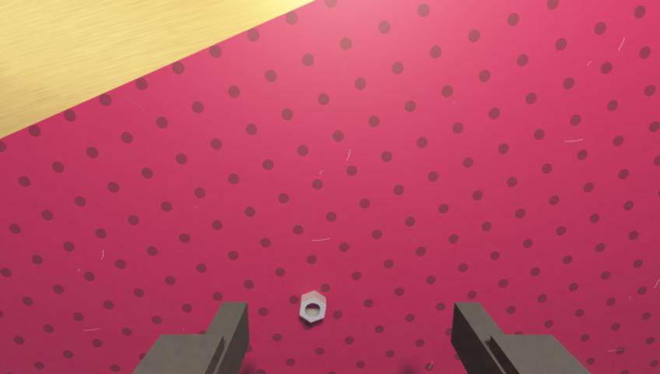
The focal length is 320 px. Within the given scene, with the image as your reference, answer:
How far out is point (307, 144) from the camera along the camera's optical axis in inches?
7.42

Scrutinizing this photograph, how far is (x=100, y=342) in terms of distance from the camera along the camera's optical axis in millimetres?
217

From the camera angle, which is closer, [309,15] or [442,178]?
[309,15]

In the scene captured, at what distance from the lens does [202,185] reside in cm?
19.2

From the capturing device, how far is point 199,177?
0.191m

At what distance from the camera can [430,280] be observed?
215mm

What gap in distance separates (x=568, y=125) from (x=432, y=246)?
108mm

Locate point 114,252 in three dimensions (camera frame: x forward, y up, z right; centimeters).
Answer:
(20.1, -4.0, -13.4)

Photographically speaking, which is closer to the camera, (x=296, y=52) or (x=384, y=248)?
(x=296, y=52)

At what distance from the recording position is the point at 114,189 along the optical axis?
0.191 meters

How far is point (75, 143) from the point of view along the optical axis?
0.183 meters

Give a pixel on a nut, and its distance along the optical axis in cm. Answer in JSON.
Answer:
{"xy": [314, 312], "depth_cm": 21.3}

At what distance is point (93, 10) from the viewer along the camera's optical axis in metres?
0.168

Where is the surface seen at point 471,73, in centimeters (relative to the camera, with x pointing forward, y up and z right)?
(18.2, 6.4, 8.0)

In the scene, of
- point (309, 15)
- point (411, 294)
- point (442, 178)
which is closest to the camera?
point (309, 15)

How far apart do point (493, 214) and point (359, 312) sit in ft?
0.356

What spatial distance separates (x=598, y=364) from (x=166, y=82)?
34.9 centimetres

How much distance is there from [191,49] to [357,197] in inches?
4.91
